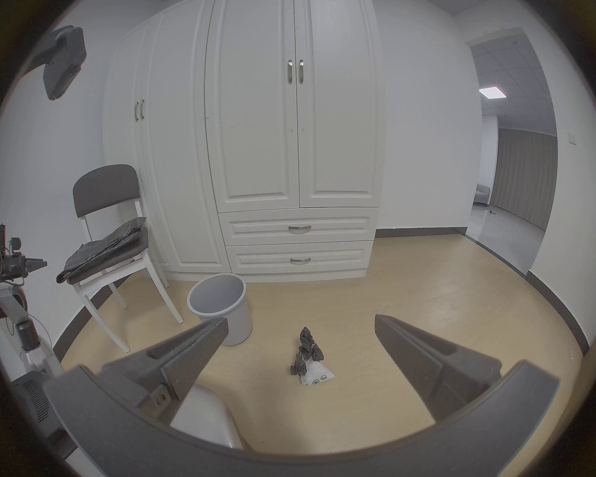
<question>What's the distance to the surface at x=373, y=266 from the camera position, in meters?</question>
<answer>About 1.049 meters from the camera.</answer>
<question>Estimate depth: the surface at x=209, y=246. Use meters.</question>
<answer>0.808 meters.</answer>
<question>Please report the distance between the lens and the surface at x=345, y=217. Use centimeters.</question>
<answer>Maybe 76.1 centimeters.</answer>
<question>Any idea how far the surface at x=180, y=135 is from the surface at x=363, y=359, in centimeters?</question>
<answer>Roughly 122.8 centimeters.</answer>
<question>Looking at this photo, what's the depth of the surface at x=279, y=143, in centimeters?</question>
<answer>Maybe 60.7 centimeters.</answer>
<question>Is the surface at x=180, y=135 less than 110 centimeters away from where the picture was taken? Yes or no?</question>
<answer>Yes.</answer>
